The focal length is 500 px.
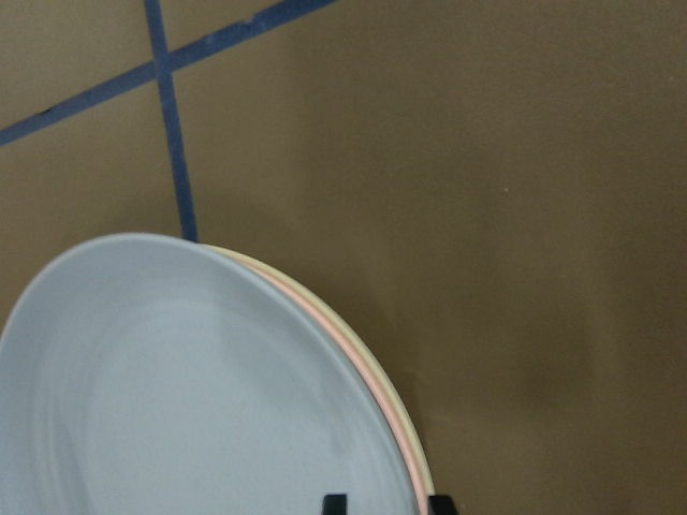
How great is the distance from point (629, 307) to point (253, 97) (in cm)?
17.8

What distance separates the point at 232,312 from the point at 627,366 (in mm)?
155

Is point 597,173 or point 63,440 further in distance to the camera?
point 63,440

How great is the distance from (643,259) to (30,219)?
0.327 metres

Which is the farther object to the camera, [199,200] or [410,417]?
[199,200]

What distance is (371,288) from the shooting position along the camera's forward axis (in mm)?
209

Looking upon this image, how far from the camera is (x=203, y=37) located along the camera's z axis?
0.789ft

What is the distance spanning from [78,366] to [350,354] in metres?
0.153

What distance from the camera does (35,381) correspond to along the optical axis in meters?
0.254

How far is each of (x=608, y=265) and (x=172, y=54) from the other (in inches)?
8.69

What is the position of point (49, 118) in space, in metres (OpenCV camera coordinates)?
(-0.174, -0.081, 0.292)

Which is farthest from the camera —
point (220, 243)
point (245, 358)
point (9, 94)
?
point (9, 94)

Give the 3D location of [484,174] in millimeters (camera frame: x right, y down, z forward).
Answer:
(53, -31, 188)

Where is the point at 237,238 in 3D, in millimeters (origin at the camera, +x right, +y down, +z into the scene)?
(-51, -8, 239)

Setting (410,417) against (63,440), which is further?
(63,440)

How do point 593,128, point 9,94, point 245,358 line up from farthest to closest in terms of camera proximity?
point 9,94, point 245,358, point 593,128

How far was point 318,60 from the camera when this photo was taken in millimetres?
215

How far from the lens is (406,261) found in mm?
202

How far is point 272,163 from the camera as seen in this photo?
0.228 metres

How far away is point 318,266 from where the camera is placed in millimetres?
220

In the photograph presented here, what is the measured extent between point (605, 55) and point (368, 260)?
0.371 feet

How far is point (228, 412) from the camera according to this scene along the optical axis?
22.3cm

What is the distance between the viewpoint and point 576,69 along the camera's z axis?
0.173m
